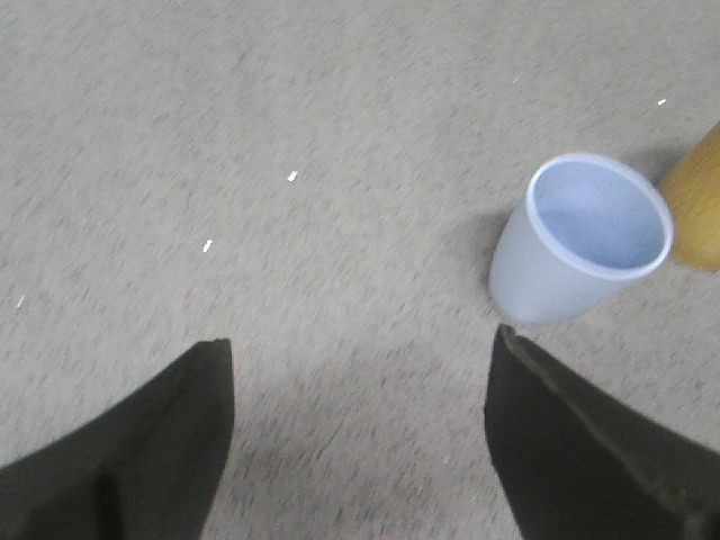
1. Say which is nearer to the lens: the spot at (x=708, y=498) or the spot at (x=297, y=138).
The spot at (x=708, y=498)
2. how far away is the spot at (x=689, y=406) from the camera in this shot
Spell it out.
Thirty-six centimetres
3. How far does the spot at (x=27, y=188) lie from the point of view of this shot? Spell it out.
Thirty-seven centimetres
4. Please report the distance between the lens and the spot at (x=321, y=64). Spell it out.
Forty-seven centimetres
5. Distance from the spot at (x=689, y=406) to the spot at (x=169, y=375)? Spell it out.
Thirty-six centimetres
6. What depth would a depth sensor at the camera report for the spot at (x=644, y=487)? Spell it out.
Seven centimetres
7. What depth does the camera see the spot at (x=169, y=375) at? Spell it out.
Ten centimetres
